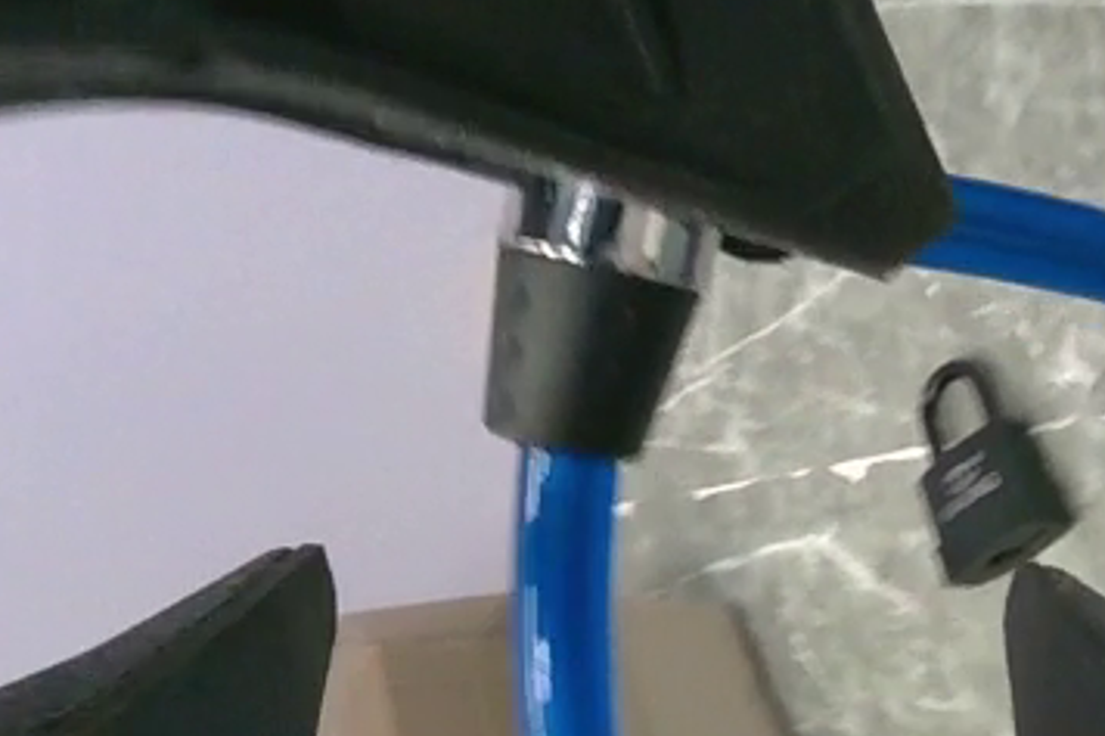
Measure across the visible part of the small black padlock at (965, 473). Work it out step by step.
True size ≈ 5.0 cm
Endpoints: (923, 495), (1031, 441)
Size in the image = √((1031 - 923)² + (495 - 441)²) = 121 px
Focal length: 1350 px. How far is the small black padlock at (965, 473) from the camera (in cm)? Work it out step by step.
Distance from the camera = focal length · true size / size in the image = 1350 · 5.0 / 121 = 55.8 cm
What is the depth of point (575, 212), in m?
0.14
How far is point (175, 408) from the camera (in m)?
0.72
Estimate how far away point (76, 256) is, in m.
0.70
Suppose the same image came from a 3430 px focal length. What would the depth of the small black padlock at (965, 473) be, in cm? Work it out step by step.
Distance from the camera = focal length · true size / size in the image = 3430 · 5.0 / 121 = 141.7 cm
